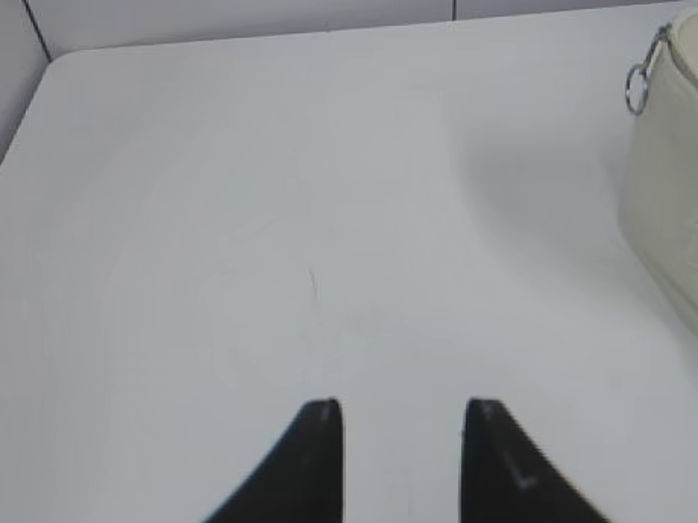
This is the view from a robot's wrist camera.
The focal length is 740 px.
Input: Which of the spot at (187,326) or the spot at (328,508) is the shorter distance from the camera?
Output: the spot at (328,508)
Input: Estimate how far from the lens the spot at (116,422) is. In mm, please.
Output: 431 millimetres
Input: What depth does the camera see the spot at (211,232) at? In mm, please.
Output: 531 millimetres
Input: Estimate the distance that separates the spot at (116,422) and the spot at (328,508). In mm, please.
Output: 360 millimetres
Input: How far away from the viewer does the spot at (595,178) sit? In mm, please.
Output: 537 millimetres
Input: Estimate depth: the spot at (155,185). In mm, please.
Output: 574 millimetres
